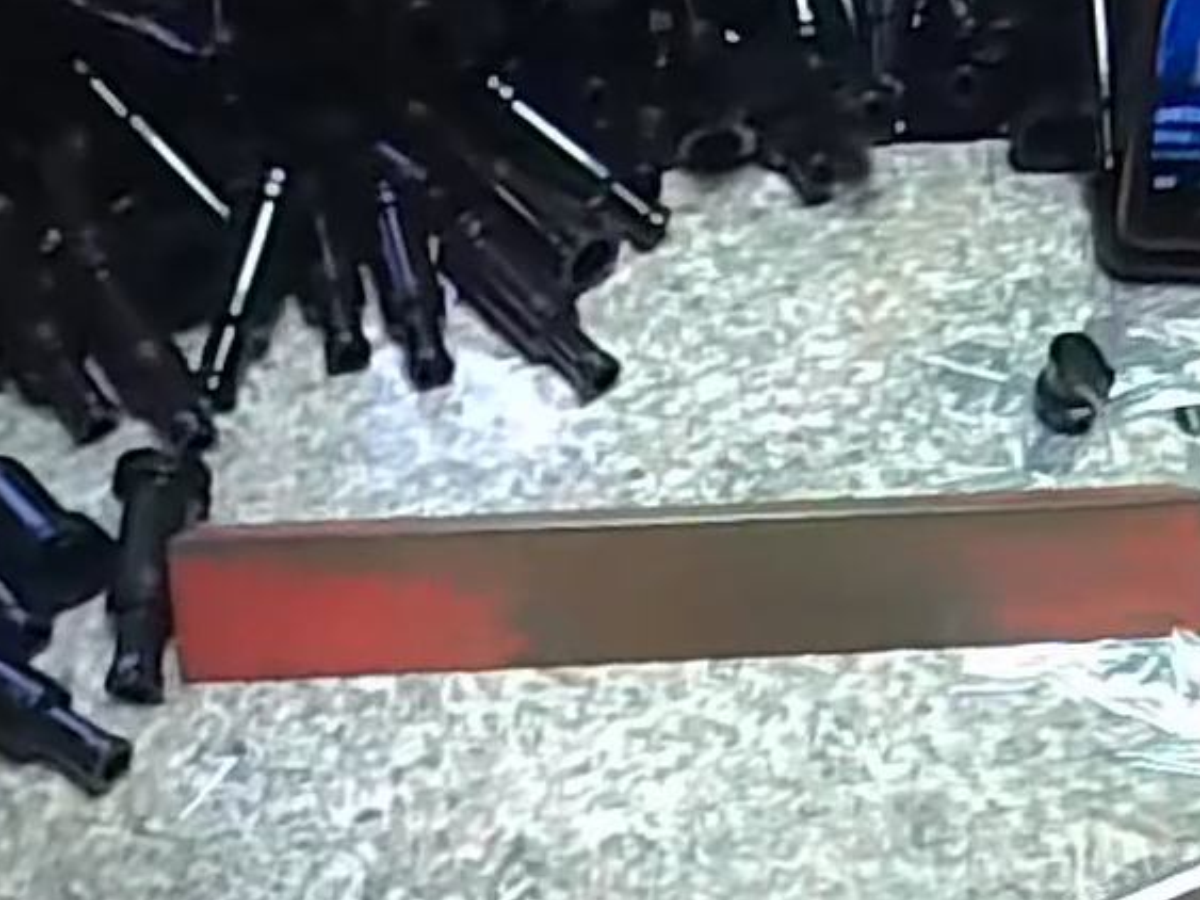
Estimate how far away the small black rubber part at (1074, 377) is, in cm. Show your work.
Edges: (1074, 331), (1074, 435)
Actual span ≈ 2.9 cm
Span in pixels = 435 - 331 = 104 px
Focal length ≈ 1550 px
Depth = focal length × actual span / span in pixels = 1550 × 2.9 / 104 = 43.2 cm
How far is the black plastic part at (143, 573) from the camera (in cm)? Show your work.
Edges: (170, 442), (151, 705)
Actual span ≈ 6.7 cm
Span in pixels = √((170 - 151)² + (705 - 442)²) = 264 px
Depth = focal length × actual span / span in pixels = 1550 × 6.7 / 264 = 39.3 cm
